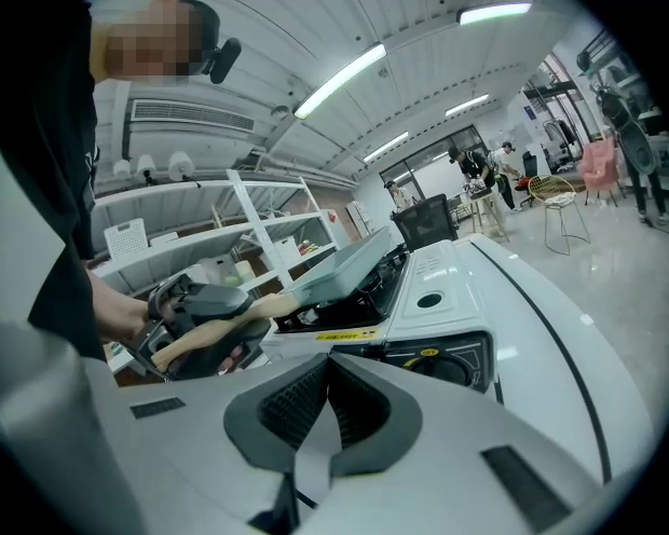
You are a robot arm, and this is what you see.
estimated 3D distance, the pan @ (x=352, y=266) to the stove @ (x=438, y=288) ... 0.11 m.
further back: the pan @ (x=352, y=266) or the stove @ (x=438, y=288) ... The pan.
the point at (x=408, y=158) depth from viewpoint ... 4.01 m.
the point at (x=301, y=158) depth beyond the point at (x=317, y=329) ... 2.66 m.
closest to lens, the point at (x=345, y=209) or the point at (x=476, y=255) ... The point at (x=476, y=255).
